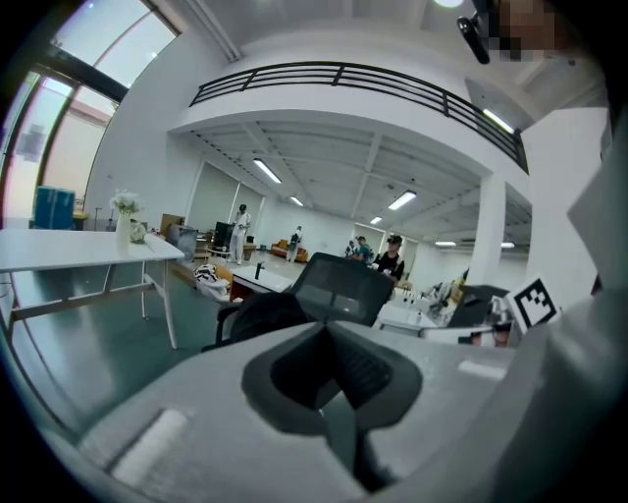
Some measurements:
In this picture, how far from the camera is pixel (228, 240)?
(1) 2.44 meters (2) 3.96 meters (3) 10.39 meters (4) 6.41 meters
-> (2) 3.96 meters
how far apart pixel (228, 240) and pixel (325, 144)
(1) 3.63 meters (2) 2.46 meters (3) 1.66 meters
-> (1) 3.63 meters
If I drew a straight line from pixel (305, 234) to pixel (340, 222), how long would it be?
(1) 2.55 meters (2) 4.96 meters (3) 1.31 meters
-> (3) 1.31 meters
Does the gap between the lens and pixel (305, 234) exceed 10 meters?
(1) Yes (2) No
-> (2) No
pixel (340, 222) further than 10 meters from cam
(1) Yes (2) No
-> (2) No
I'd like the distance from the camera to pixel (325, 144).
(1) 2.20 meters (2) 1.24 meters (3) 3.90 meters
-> (1) 2.20 meters
